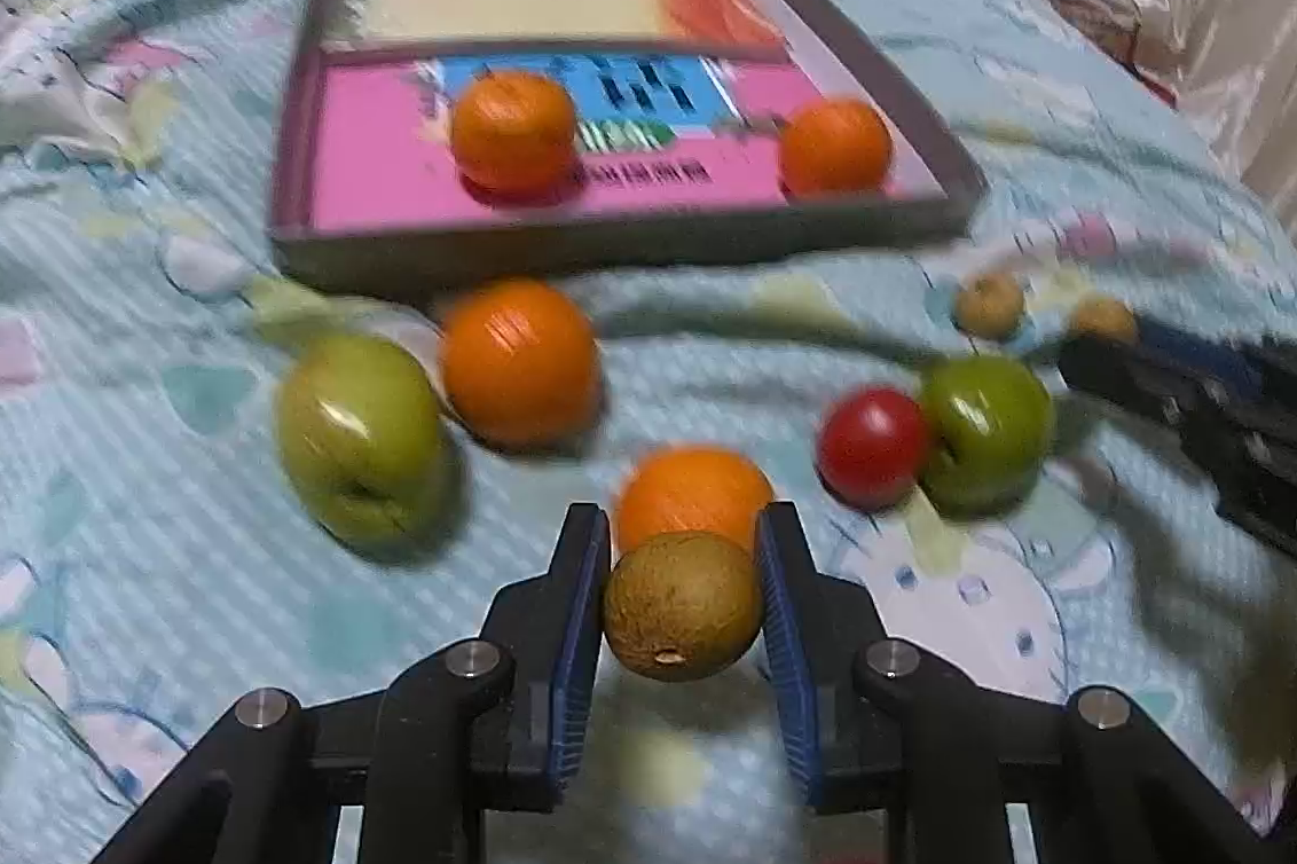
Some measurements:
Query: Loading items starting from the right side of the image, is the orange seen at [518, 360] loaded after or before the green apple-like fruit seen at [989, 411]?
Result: After.
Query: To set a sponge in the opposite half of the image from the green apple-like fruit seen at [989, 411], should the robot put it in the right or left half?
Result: Left.
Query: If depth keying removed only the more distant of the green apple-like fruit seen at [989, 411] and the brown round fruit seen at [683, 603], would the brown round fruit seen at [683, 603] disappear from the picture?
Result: No.
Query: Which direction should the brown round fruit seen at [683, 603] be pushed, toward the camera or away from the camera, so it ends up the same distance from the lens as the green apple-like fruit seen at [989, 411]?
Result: Away from the camera.
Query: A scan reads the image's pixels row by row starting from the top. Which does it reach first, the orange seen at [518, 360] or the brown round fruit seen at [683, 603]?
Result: The orange.
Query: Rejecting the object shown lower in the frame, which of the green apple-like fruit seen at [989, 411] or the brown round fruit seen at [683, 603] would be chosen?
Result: The green apple-like fruit.
